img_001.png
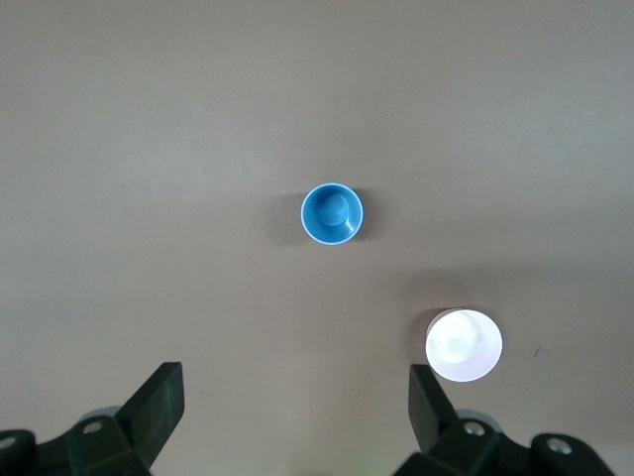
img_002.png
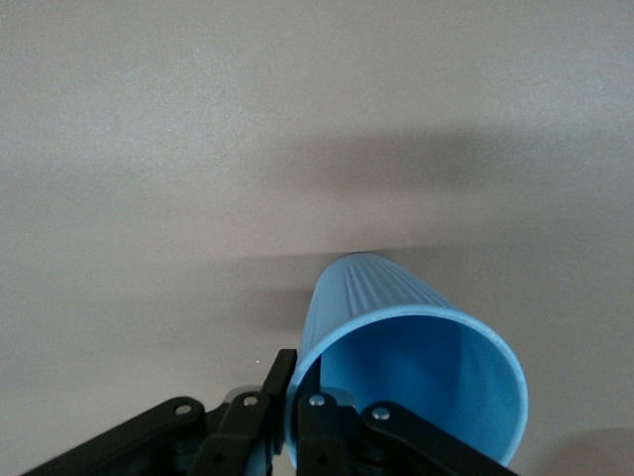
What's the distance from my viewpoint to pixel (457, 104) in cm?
20.2 cm
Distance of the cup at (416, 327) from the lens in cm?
21.4 cm
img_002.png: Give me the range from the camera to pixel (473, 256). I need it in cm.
22.2 cm
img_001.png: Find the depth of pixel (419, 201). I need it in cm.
61.3 cm
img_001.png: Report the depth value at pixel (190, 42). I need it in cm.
59.2 cm
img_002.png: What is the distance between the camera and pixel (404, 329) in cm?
22.0 cm
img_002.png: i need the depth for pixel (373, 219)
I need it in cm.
21.7 cm
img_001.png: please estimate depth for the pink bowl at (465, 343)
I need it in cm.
62.9 cm
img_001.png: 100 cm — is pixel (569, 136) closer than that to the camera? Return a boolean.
True
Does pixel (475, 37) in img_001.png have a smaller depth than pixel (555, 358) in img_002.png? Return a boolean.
False
